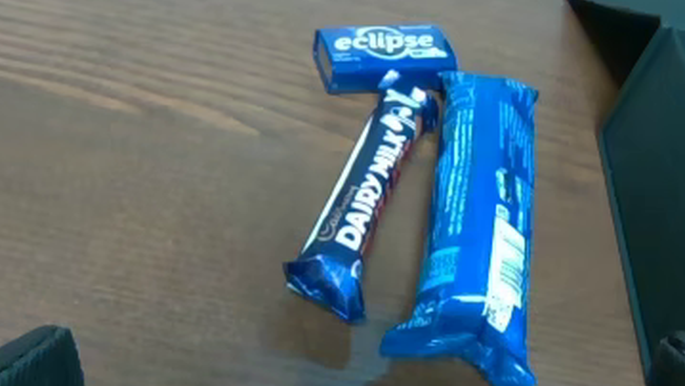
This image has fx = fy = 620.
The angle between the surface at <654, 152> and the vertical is 2 degrees.
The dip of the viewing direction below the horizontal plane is 49 degrees.
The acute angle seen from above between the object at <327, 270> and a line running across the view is 71 degrees.
